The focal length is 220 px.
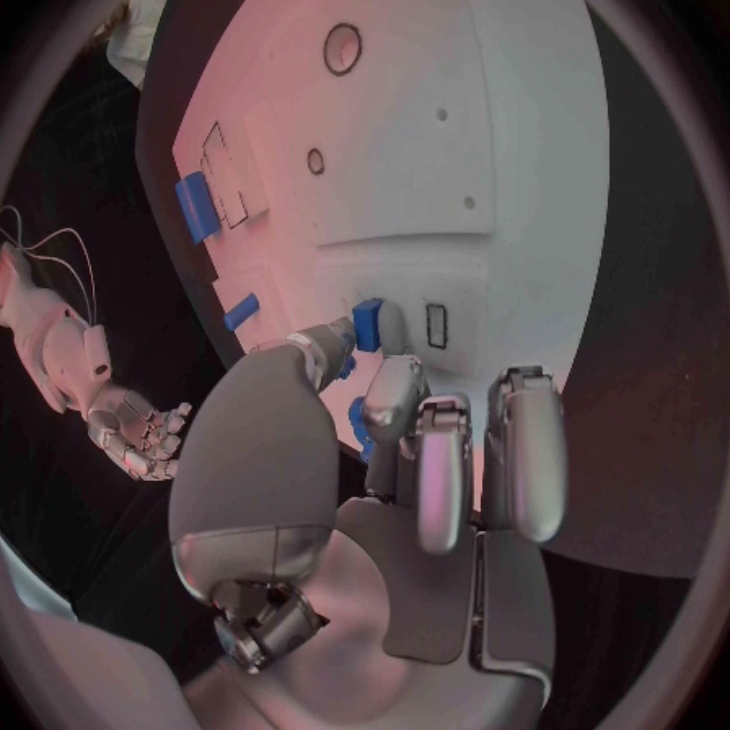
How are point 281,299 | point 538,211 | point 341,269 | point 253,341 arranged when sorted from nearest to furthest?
point 538,211, point 341,269, point 281,299, point 253,341

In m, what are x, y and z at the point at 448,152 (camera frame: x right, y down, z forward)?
(0.036, -0.072, 0.075)

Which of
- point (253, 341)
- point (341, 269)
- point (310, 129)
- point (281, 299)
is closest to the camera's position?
point (310, 129)

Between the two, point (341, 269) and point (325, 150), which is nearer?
point (325, 150)

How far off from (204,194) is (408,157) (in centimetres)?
20.4

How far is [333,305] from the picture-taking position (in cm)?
16.5

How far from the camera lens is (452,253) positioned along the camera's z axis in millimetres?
103

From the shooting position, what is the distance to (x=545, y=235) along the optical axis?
0.073 m

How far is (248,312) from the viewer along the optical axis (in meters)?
0.205

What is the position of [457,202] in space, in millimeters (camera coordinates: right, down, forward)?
(41, -57, 84)

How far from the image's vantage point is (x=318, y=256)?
151 mm

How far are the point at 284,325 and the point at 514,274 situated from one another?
200mm

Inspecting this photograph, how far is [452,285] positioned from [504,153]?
0.190 ft

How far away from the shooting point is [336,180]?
0.107 meters

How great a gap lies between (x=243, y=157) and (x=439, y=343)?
0.175 meters

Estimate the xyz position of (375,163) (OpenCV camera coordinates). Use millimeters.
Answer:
(6, -79, 92)

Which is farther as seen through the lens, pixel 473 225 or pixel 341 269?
pixel 341 269

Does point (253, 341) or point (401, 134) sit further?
point (253, 341)

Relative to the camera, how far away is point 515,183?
70 mm

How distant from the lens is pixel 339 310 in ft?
0.534

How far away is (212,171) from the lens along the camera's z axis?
0.140 meters

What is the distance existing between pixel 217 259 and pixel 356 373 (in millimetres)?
212
